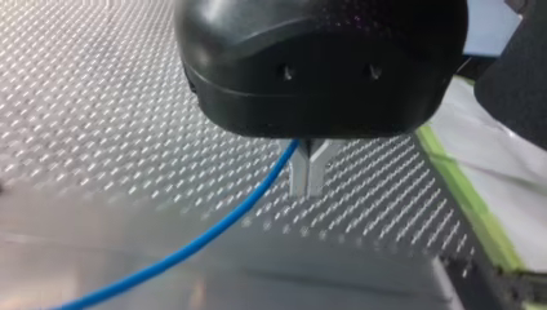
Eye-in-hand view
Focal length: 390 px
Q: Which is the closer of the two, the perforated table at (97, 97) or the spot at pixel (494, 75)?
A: perforated table at (97, 97)
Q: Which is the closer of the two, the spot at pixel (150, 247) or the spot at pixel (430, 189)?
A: spot at pixel (150, 247)
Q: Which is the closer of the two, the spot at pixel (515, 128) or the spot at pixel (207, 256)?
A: spot at pixel (207, 256)
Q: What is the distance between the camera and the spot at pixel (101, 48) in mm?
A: 532
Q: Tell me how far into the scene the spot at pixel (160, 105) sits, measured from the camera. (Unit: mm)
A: 474
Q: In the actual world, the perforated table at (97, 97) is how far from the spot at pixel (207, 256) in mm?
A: 242
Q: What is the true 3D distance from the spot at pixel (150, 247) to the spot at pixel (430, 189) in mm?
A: 375
